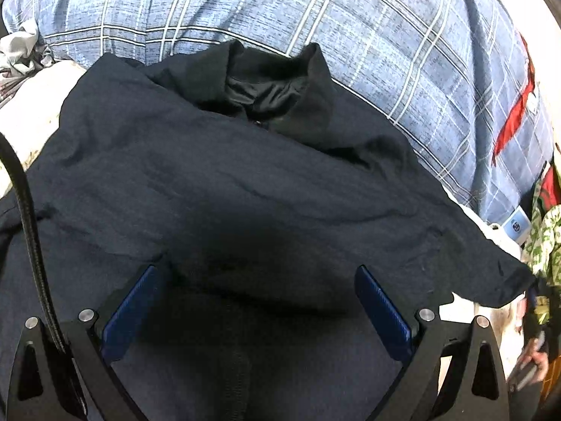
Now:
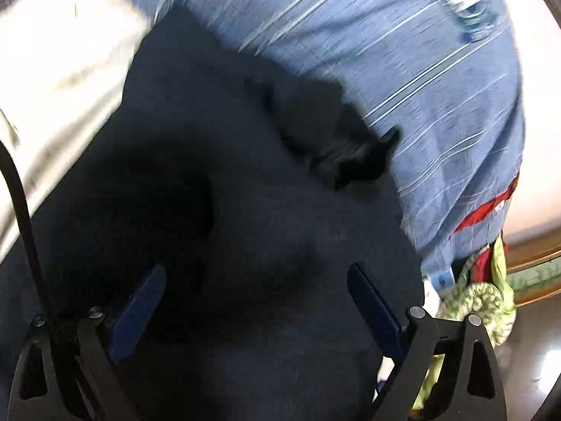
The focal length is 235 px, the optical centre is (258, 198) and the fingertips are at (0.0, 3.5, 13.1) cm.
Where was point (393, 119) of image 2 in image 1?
[317, 41]
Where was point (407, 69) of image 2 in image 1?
out of view
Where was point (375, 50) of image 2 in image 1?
out of view
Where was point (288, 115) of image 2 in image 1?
[190, 81]
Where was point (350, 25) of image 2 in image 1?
out of view
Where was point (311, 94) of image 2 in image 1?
[201, 56]
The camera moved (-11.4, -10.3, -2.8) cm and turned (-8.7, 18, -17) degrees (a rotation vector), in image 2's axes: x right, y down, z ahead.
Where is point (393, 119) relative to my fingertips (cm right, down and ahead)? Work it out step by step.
In image 1: (317, 41)
Lens distortion: too large to triangulate
Estimated depth ≈ 25.7 cm
Right of the camera ≈ 17.6 cm
Down from the camera ≈ -10.2 cm
Offset = (right, down, depth) - fingertips = (17.6, -10.2, 25.7) - (0.0, 3.5, 13.1) = (17.6, -13.7, 12.6) cm
Would the fingertips close on that exact spot? no
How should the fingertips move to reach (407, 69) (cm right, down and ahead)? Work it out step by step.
In image 1: out of view, so can't triangulate
Estimated depth ≈ 20.3 cm
Right of the camera ≈ 17.5 cm
Down from the camera ≈ -15.1 cm
Offset = (right, down, depth) - fingertips = (17.5, -15.1, 20.3) - (0.0, 3.5, 13.1) = (17.5, -18.6, 7.2) cm
Would the fingertips close on that exact spot? no
